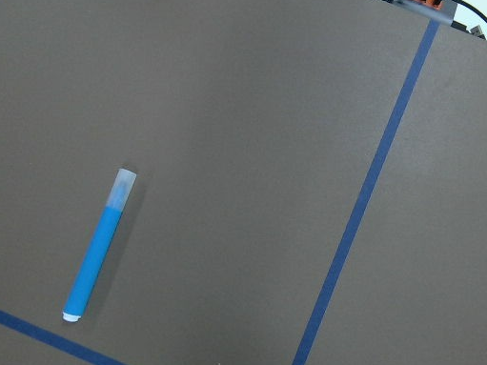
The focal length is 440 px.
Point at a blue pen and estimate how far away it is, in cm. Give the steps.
Pixel: (76, 303)
Edges: (69, 321), (129, 171)
Span in pixels = √((129 − 69)² + (321 − 171)²) = 162 px
Physical span ≈ 13.4 cm
Distance = focal length × physical span ÷ span in pixels = 440 × 13.4 ÷ 162 = 36.4 cm
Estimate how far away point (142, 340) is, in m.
0.368
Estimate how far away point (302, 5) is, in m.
0.424
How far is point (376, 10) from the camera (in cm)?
42.6
